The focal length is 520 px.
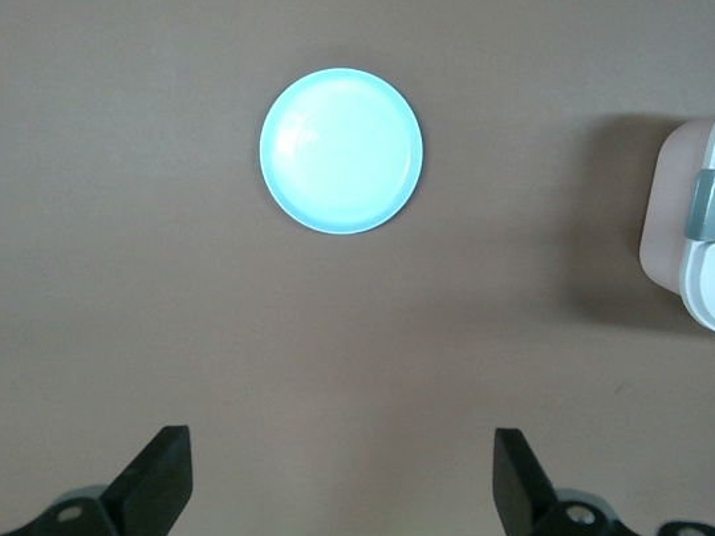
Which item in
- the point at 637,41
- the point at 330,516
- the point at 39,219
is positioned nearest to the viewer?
the point at 637,41

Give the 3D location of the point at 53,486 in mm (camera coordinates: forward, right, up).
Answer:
(687, -399, -287)

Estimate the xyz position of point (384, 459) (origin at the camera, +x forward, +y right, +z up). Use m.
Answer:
(0.670, 0.035, -0.249)

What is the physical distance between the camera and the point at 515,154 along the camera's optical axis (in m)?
0.60

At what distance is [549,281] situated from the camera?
0.62m

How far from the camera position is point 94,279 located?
0.64 m

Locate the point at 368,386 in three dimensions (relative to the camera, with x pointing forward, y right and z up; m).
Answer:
(0.652, 0.014, -0.150)

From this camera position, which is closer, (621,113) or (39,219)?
(621,113)

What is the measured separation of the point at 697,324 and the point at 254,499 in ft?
2.01

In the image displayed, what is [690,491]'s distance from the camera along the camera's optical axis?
669 millimetres

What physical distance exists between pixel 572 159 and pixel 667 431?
379 mm

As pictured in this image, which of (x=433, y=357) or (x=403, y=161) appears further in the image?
(x=433, y=357)

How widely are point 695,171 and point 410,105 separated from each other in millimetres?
302

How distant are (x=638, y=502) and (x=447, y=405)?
0.973 ft

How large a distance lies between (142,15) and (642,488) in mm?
854

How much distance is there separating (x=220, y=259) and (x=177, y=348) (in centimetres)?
12.8

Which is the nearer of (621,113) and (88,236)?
(621,113)

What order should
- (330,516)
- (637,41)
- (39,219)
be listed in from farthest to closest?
(330,516) > (39,219) > (637,41)

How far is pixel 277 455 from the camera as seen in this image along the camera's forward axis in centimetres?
67.2

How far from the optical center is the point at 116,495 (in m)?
0.12

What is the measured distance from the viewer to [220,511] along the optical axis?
68.9 cm

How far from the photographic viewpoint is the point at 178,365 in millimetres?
652

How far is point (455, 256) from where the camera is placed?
620mm
